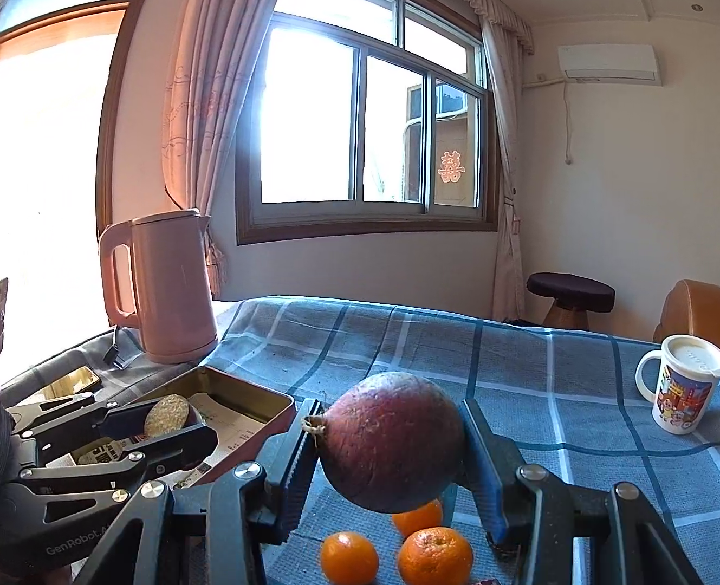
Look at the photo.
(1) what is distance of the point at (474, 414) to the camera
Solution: 0.10 m.
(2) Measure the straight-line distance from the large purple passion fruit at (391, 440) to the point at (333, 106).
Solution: 1.66 m.
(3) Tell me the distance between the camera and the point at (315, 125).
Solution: 1.41 m.
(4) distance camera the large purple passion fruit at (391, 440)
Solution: 0.08 m.
